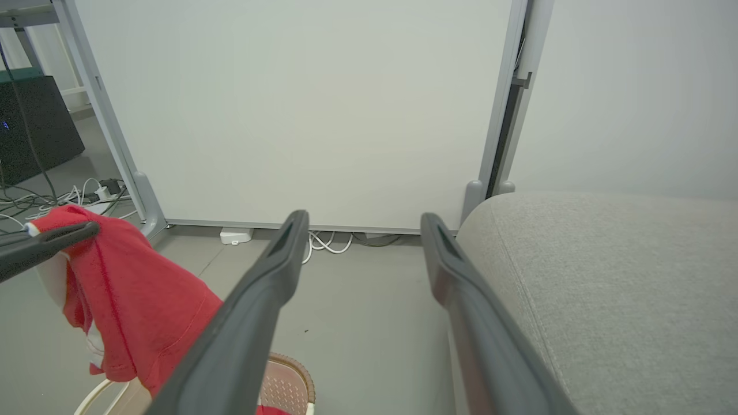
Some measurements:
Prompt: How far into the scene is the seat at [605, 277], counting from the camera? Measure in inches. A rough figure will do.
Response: 11

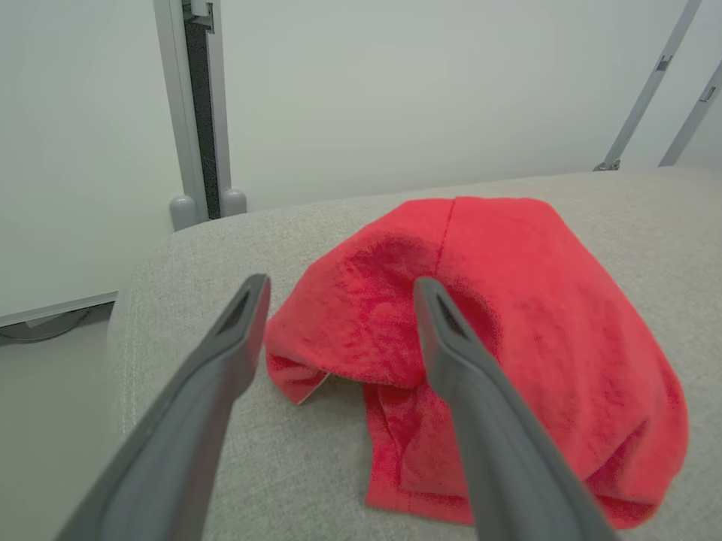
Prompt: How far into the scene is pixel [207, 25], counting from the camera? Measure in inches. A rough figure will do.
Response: 17

